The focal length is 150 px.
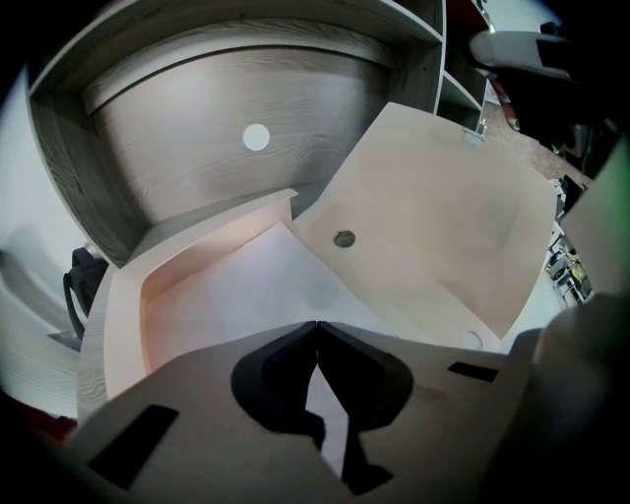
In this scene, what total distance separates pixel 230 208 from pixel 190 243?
0.633 feet

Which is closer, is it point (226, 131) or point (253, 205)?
point (253, 205)

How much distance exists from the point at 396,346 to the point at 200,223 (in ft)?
0.637

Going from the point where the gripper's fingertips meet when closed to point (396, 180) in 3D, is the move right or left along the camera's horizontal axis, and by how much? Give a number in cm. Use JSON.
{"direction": "right", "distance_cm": 11.0}

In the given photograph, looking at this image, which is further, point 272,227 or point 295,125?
point 295,125

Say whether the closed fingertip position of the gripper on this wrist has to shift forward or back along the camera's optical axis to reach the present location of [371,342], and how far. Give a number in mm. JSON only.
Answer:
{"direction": "back", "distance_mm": 37}

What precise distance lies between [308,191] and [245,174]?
0.153 meters

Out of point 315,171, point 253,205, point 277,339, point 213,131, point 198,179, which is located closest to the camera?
point 277,339

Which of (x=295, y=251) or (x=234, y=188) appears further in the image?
(x=234, y=188)

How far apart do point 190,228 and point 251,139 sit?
0.702ft

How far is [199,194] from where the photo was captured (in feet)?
0.837

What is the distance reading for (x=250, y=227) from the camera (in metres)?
0.180

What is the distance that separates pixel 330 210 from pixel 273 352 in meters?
0.208

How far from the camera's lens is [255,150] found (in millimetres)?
246

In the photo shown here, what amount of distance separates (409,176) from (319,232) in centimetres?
15.7

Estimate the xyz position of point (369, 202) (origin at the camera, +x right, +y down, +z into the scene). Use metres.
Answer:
(0.080, -0.072, 0.207)

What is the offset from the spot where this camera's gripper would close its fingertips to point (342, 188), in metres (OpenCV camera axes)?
(0.035, -0.154, 0.117)

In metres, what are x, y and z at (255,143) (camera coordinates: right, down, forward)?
(-0.115, -0.206, 0.237)

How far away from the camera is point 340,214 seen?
0.222 meters

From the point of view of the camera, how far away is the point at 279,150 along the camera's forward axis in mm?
264

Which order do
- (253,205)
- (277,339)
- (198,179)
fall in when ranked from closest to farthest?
(277,339) < (253,205) < (198,179)

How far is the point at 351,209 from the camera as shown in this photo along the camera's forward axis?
21.7cm

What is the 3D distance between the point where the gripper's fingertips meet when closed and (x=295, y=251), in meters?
0.102

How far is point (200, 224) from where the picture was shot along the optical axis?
0.131 m

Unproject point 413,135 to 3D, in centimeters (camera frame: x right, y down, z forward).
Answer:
(15.6, -18.3, 17.5)

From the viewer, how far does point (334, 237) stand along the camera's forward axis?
20.9 cm

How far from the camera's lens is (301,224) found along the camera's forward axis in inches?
9.32
